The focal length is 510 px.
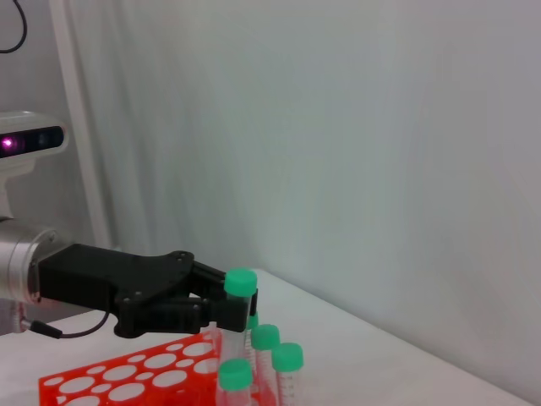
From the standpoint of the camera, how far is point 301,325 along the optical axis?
0.628 meters

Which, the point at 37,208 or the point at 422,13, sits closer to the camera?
the point at 422,13

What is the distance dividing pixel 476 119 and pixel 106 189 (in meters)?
1.352

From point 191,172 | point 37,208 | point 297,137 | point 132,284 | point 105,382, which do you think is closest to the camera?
point 132,284

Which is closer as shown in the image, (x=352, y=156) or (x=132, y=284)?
(x=132, y=284)

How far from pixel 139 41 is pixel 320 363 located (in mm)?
842

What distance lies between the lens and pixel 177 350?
47.8cm

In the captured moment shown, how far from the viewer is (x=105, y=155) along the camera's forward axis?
1533 millimetres

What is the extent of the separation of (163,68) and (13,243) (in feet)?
2.406

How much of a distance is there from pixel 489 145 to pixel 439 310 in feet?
0.600

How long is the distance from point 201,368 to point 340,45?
1.227ft

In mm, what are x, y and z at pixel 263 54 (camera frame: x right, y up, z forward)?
(-18, 209, 715)

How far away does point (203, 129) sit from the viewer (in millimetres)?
927

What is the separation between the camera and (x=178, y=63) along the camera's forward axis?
0.959m

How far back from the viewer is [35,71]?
1.577 metres

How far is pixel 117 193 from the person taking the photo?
4.916ft

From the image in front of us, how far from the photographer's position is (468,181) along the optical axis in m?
0.472

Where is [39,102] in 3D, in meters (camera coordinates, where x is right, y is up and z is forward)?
(-0.731, 0.314, 1.596)

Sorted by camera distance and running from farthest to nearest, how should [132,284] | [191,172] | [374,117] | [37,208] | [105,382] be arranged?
[37,208], [191,172], [374,117], [105,382], [132,284]

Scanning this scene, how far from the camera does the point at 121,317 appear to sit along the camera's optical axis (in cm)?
32.4

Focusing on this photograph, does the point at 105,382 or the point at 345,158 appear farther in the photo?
the point at 345,158

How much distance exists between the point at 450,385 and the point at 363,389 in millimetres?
81

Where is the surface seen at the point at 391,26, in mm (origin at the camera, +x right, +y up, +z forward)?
(115, 177, 512)
